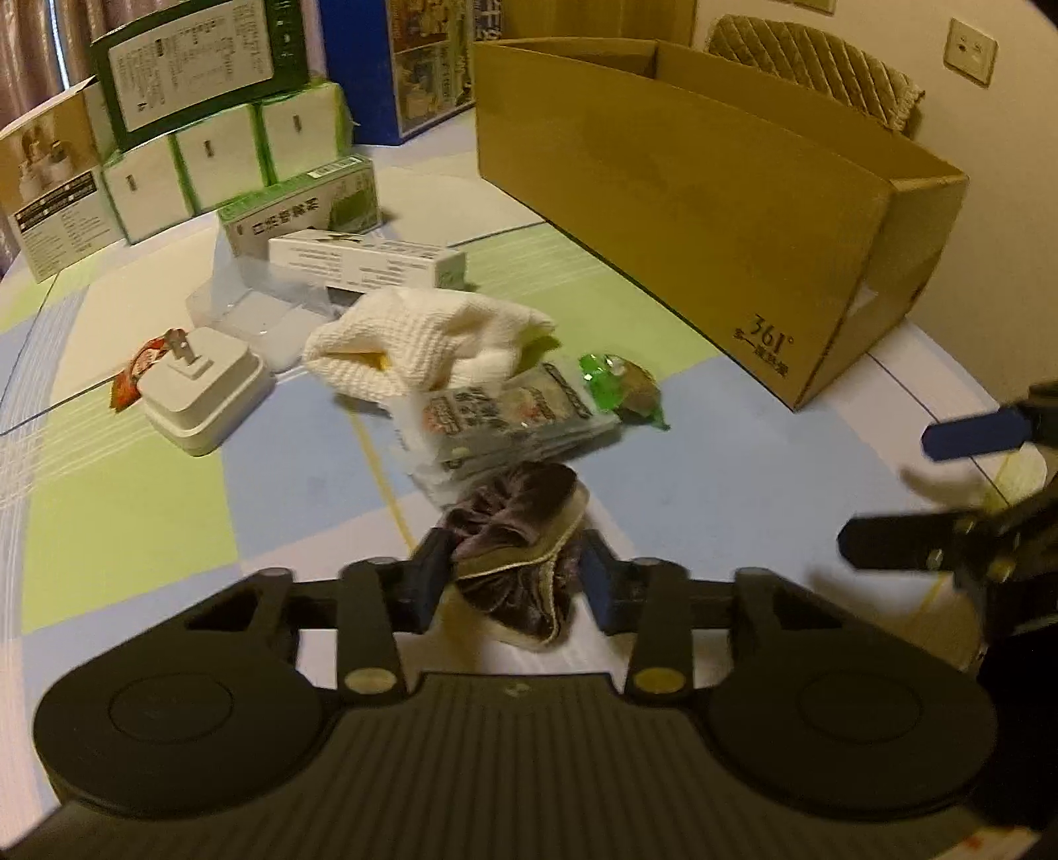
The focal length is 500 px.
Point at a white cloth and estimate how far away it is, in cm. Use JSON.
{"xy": [402, 339], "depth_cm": 19.9}
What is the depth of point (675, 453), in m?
0.22
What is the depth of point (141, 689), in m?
0.05
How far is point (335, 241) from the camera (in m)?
0.28
